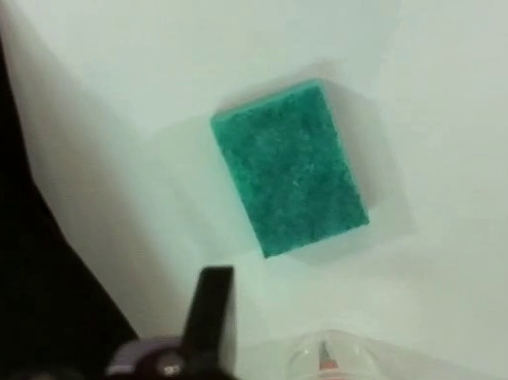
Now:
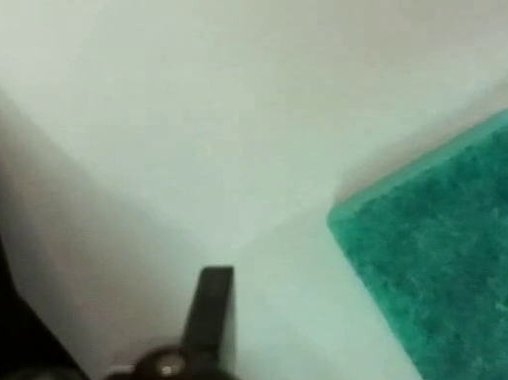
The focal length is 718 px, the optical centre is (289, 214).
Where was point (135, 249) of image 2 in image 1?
[89, 121]
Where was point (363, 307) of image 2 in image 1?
[221, 175]
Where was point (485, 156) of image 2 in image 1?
[300, 100]
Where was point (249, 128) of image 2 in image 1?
[172, 61]
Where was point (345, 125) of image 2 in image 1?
[227, 69]
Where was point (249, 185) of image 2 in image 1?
[166, 94]
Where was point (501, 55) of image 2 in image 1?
[316, 47]
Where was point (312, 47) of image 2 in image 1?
[216, 22]
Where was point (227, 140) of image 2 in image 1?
[158, 65]
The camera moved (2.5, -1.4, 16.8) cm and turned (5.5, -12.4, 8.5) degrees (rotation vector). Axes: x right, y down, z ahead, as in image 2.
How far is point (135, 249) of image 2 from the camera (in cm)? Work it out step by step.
In image 1: (89, 121)
Lens distortion: small
Without the rotation = (89, 121) rotated by (-5.5, 12.4, -8.5) degrees = (244, 211)
Parallax in x = 244 - 135 = 109 px
Pixels from centre = 244 - 289 = -45 px
Depth = (focal length * move right - pixels from centre * move ahead) / parallax = (718 * 2.5 - (-45) * 16.8) / 109 = (1795 - (-756)) / 109 = 2551 / 109 = 23.4 cm
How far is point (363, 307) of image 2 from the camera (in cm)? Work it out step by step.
In image 1: (221, 175)
Lens distortion: small
Without the rotation = (221, 175) rotated by (-5.5, 12.4, -8.5) degrees = (377, 243)
Parallax in y = 243 - 307 = -64 px
Pixels from centre = 243 - 214 = 29 px
Depth = (focal length * move down - pixels from centre * move ahead) / parallax = (718 * (-1.4) - 29 * 16.8) / (-64) = (-1005.2 - 487.2) / (-64) = -1492.4 / (-64) = 23.3 cm
